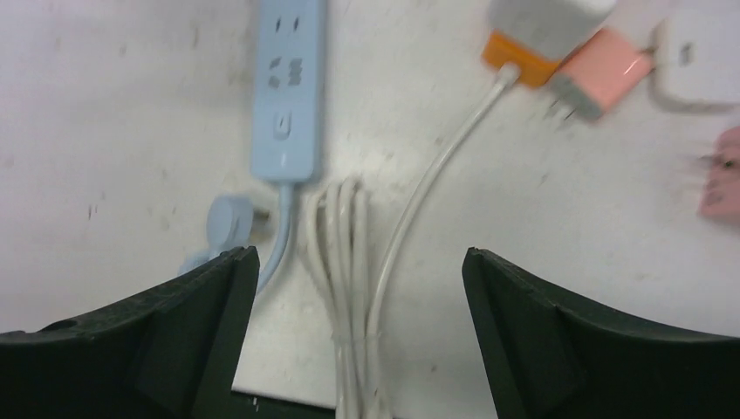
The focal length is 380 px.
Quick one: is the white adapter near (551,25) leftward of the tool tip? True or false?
false

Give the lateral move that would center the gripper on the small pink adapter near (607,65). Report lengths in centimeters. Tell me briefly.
It's 15.6cm to the right.

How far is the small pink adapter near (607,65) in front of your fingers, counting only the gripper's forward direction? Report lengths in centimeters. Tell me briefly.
Around 14.0cm forward.

